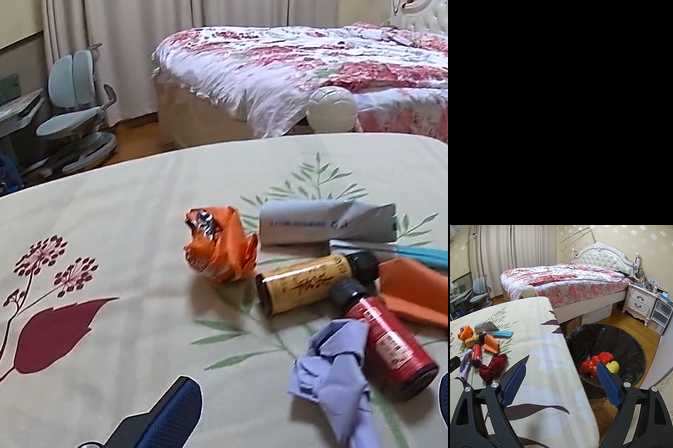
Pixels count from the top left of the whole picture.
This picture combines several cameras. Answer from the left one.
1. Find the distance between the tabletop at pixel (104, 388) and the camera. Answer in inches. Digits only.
6.7
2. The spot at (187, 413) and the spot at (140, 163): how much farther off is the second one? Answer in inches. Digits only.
12.5
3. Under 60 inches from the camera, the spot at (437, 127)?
yes
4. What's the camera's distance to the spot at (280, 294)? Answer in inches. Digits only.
7.1
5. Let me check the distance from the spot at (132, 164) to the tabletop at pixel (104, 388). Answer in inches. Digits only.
11.8
